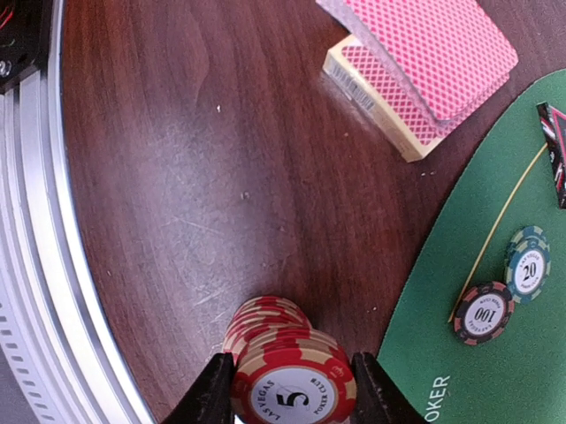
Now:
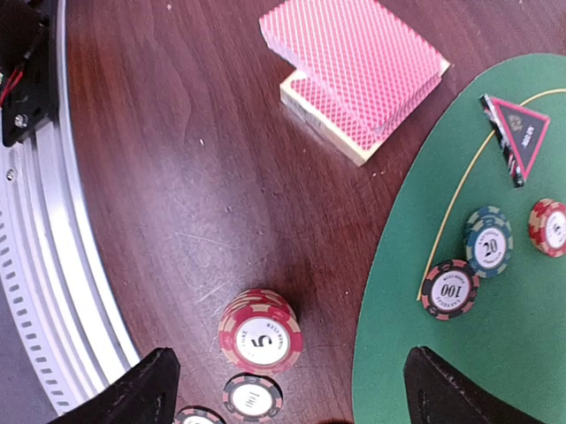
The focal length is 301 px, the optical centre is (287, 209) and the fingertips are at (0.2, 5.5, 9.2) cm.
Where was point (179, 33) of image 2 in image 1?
out of view
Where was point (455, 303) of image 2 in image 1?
[486, 328]
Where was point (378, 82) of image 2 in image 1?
[450, 66]
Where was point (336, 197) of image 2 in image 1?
[378, 195]
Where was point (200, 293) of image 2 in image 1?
[199, 295]
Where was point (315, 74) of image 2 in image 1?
[377, 43]
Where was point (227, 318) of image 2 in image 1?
[237, 336]
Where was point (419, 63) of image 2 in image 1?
[494, 53]
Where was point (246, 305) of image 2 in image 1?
[262, 324]
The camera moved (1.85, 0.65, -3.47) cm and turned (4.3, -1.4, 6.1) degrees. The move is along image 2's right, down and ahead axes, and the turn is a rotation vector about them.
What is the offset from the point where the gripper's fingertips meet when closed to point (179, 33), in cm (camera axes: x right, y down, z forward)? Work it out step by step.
In image 1: out of view, so can't triangulate
Estimated depth ≈ 18.3 cm
Right of the camera ≈ -7.8 cm
Down from the camera ≈ -12.9 cm
From the fingertips = (right, down, depth) - fingertips = (-7.8, -12.9, 18.3) - (0.2, 5.5, 9.2) = (-8.0, -18.4, 9.1) cm
Between the fingers? no
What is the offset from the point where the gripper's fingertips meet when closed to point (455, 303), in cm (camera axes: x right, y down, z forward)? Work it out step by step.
In image 1: (486, 328)
Lens distortion: too large to triangulate
Estimated depth ≈ 16.4 cm
Right of the camera ≈ 10.7 cm
Down from the camera ≈ 6.0 cm
From the fingertips = (right, down, depth) - fingertips = (10.7, 6.0, 16.4) - (0.2, 5.5, 9.2) = (10.5, 0.5, 7.2) cm
Between the fingers? no
